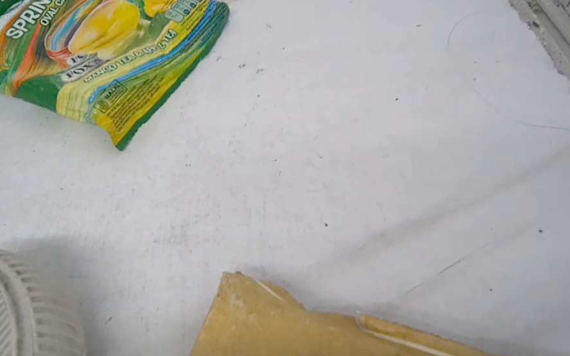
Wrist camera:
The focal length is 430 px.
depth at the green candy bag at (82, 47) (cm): 27
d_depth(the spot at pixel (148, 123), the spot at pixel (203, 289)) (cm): 7
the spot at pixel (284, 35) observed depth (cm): 31
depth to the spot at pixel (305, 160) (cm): 23
